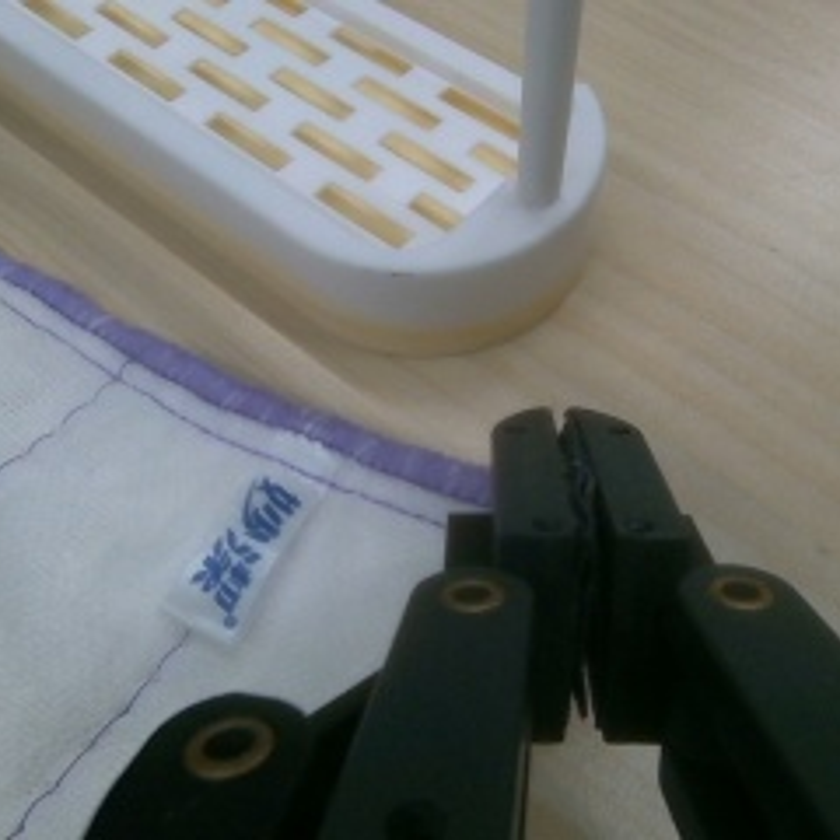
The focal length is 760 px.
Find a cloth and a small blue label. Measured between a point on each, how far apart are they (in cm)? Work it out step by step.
Cloth: at (12, 488), depth ≈ 12.9 cm
Small blue label: at (236, 558), depth ≈ 12.4 cm
Difference in the image plane ≈ 4.2 cm
Depth difference = 12.9 - 12.4 = 0.5 cm
Distance = sqrt(difference in the image plane^2 + depth difference^2) = sqrt(4.2^2 + 0.5^2) = 4.2 cm
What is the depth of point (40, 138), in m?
0.168
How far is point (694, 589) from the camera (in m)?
0.069
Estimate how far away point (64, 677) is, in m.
0.115
